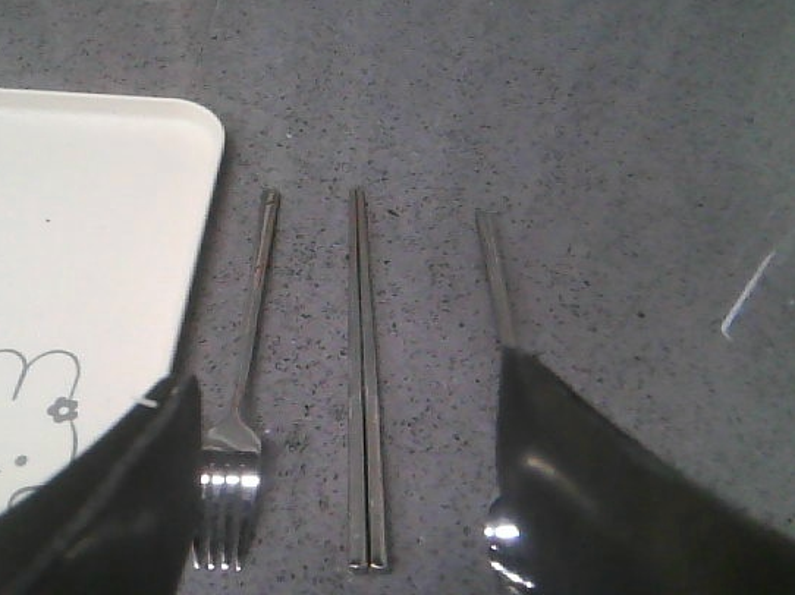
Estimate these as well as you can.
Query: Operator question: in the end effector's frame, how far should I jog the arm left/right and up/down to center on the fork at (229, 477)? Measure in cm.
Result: left by 4.6 cm, down by 11.5 cm
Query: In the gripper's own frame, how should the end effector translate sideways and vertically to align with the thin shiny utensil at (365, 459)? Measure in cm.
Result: right by 0.6 cm, down by 11.4 cm
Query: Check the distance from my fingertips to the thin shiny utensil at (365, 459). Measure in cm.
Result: approximately 17.6 cm
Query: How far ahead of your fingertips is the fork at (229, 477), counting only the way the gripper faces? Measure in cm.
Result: approximately 12.7 cm
